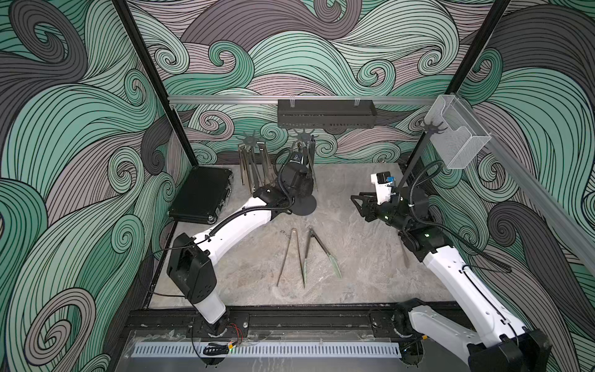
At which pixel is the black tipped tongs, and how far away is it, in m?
(312, 143), 0.782 m
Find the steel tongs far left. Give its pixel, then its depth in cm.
(244, 149), 73.2 cm
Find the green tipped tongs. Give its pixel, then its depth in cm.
(311, 232), 96.4 cm
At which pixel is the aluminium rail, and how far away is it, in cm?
(174, 101), 96.5 cm
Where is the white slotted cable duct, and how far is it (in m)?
(190, 349), 0.710 m
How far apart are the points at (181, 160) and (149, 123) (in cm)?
27.8
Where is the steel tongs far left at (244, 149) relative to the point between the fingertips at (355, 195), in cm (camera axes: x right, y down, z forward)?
-36.3, -15.0, -1.5
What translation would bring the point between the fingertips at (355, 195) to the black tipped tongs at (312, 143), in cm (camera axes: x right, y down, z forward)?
-14.0, -17.7, 3.6
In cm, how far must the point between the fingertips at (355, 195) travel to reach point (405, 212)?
19.7
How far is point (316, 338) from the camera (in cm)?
72.5
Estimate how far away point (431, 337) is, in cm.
56.9
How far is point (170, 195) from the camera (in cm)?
104.1
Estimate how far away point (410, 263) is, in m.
0.89
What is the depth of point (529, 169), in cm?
64.6
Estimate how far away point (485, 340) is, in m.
0.41
